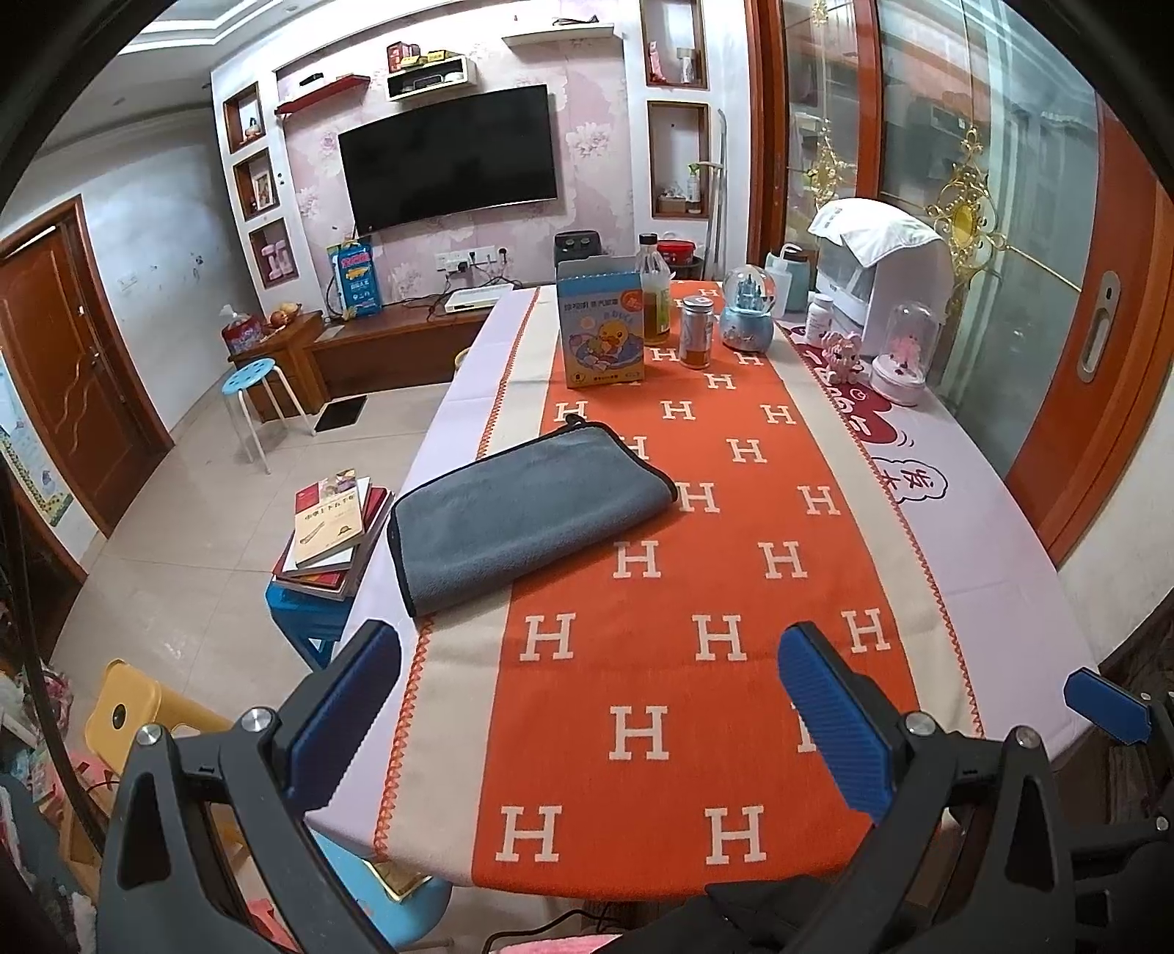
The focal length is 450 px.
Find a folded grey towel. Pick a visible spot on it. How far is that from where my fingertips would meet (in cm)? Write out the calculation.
Where the fingertips would meet: pixel (583, 614), depth ≈ 13.1 cm
Folded grey towel: pixel (524, 510), depth ≈ 47.7 cm
Ahead = object depth − fingertip depth = 47.7 − 13.1 = 34.6 cm
Right of the fingertips ≈ -6.3 cm
Down from the fingertips ≈ -2.1 cm
Total distance = √(ahead² + right² + down²) = √(34.6² + (-6.3)² + (-2.1)²) = 35.2 cm
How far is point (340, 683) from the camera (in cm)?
7.9
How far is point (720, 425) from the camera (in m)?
0.585
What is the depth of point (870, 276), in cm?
61.6
